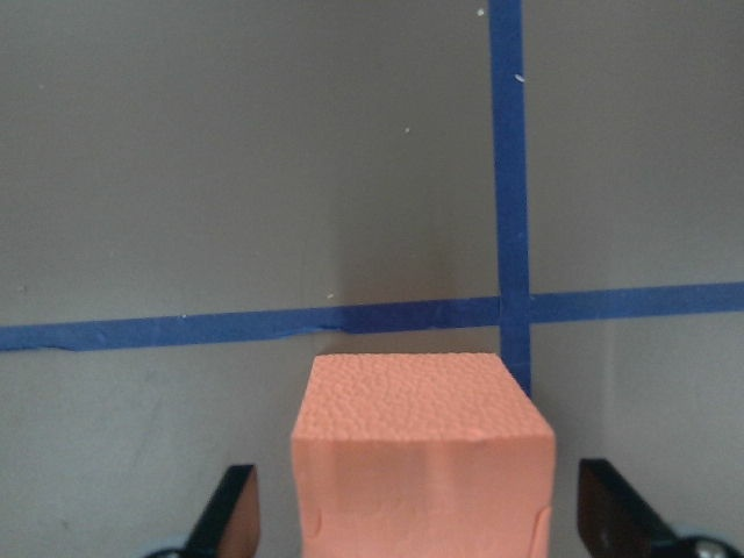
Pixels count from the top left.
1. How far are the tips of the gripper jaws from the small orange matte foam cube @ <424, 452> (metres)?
~0.042 m.
